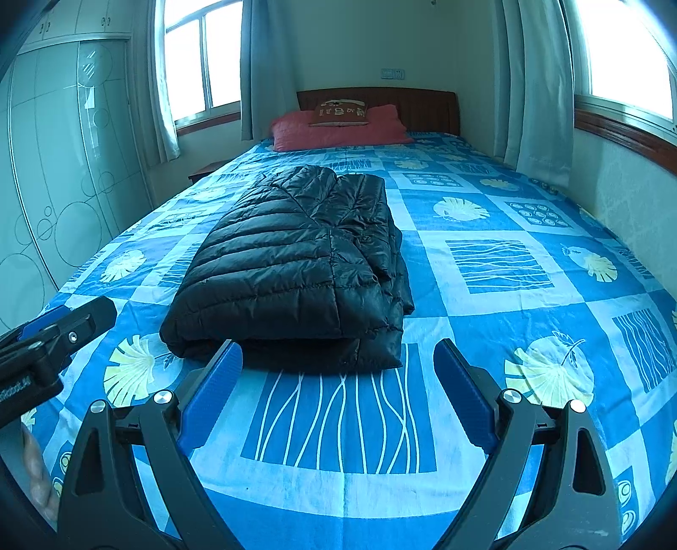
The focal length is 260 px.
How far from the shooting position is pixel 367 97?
4.817 ft

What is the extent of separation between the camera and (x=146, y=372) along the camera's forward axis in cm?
23.6

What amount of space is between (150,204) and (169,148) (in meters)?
0.677

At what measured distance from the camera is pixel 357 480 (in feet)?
0.509

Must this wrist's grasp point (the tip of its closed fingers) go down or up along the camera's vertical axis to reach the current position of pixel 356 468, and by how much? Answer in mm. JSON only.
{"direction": "down", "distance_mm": 115}

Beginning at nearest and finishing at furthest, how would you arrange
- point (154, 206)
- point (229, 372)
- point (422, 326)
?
point (229, 372) < point (422, 326) < point (154, 206)

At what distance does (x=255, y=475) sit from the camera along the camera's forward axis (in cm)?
15.7

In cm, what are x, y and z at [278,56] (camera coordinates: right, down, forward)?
(-41.0, -149.8, 126.6)

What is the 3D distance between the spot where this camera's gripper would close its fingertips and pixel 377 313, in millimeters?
81

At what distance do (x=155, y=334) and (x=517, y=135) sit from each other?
113.5cm

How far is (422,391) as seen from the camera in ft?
0.732

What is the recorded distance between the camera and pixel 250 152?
1389 millimetres

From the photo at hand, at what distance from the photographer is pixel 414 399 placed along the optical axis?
21.7 cm

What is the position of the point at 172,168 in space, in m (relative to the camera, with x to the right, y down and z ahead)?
(-1.475, -0.954, 1.815)

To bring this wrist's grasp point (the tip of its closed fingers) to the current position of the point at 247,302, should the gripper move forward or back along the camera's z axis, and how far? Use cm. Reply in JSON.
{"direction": "forward", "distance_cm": 8.1}

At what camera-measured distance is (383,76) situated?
1.402m

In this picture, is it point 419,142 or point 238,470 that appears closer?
point 238,470

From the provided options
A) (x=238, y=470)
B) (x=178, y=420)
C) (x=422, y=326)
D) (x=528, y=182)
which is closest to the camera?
(x=178, y=420)

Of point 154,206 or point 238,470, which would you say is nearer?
point 238,470

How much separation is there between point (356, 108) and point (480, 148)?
760 mm

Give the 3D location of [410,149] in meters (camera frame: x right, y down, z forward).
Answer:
(0.352, -0.618, 1.140)

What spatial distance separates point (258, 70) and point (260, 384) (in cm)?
191.7

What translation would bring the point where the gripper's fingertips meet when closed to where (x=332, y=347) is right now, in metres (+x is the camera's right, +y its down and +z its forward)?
(-0.007, 0.032, 0.115)

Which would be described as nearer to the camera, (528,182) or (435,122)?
(528,182)

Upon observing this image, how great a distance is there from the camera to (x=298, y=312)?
202 millimetres

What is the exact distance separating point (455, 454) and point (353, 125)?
1.518 m

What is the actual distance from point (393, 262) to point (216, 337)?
0.679ft
